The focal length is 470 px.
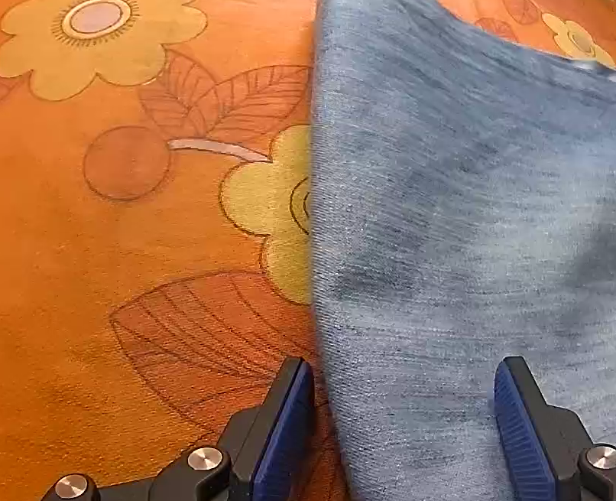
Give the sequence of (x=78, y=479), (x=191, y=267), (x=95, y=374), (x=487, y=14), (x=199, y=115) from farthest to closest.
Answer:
1. (x=487, y=14)
2. (x=199, y=115)
3. (x=191, y=267)
4. (x=95, y=374)
5. (x=78, y=479)

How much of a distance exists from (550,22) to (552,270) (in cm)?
24.4

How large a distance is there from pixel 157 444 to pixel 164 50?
14.9cm

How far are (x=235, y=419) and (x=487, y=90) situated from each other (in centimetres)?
17.1

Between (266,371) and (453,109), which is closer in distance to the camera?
(266,371)

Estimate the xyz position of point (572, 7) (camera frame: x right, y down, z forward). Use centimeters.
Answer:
(21.8, -21.3, 31.8)

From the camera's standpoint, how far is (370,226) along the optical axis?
0.419 ft

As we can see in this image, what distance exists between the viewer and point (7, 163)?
0.141m

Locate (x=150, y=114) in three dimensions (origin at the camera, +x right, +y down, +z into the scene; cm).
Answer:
(-6.0, -4.9, 16.3)

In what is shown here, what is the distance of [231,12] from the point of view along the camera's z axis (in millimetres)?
199

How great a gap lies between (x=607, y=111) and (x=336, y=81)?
0.171 meters

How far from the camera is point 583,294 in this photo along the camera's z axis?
0.469ft

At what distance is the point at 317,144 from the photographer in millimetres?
138

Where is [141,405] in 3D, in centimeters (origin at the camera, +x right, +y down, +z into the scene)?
(-4.7, 4.1, 11.7)

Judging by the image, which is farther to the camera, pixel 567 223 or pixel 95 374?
pixel 567 223

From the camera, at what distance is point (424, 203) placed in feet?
0.462

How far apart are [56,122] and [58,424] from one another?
105 mm

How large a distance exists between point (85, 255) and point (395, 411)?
0.100m

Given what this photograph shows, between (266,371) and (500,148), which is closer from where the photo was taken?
(266,371)

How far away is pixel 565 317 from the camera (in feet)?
0.448

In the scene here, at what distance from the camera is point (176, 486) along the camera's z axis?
72mm

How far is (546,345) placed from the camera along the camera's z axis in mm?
129

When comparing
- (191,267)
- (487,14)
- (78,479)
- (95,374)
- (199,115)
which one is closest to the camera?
(78,479)
